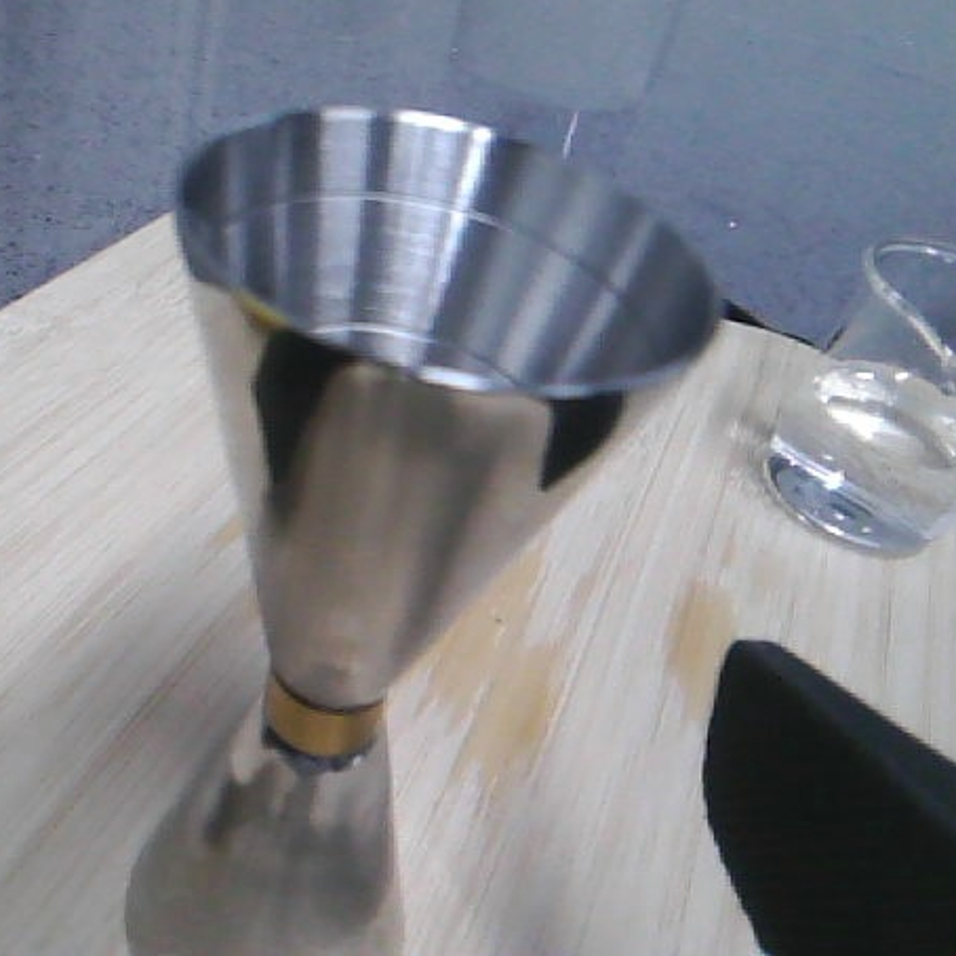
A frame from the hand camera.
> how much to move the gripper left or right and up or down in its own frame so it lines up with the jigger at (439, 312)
right by 1.1cm, up by 4.2cm
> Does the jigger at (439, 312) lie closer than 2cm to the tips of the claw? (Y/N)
N
